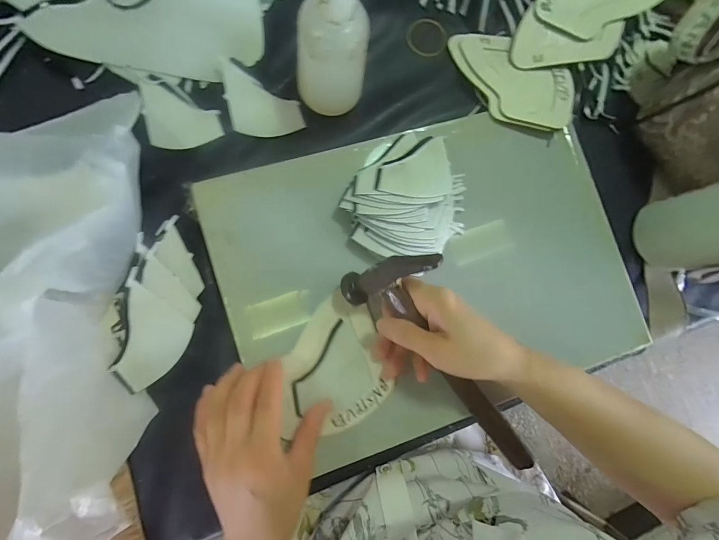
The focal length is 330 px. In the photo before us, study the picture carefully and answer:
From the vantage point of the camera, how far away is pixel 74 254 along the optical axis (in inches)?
9.89

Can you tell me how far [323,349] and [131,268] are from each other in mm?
185

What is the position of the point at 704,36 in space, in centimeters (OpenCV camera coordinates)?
(32.7, -22.2, 31.7)

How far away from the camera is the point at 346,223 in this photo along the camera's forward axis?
0.32m

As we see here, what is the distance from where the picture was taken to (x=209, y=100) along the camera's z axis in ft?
1.10

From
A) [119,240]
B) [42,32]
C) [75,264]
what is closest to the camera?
[75,264]

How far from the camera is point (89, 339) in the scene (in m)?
0.28

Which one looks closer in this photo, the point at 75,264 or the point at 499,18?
the point at 75,264

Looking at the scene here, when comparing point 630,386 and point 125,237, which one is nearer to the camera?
point 125,237

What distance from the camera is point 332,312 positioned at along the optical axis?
312 millimetres

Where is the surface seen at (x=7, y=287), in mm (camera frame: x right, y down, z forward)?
(-231, 11, 219)

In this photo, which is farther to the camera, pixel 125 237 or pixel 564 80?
pixel 564 80

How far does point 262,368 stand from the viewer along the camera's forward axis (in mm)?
287

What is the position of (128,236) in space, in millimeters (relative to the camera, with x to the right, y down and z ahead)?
(-202, -29, 291)

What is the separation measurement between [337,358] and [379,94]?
0.28m

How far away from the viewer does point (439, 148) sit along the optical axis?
0.33 meters

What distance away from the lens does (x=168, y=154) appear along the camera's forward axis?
0.32 m

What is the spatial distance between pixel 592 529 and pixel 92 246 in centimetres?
39.2

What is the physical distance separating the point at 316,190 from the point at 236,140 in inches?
3.77

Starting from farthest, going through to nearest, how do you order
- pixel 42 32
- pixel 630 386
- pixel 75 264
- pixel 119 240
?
pixel 630 386
pixel 42 32
pixel 119 240
pixel 75 264

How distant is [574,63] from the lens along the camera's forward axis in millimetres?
367

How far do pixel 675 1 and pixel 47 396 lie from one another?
29.31 inches

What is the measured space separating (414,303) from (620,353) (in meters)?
0.26
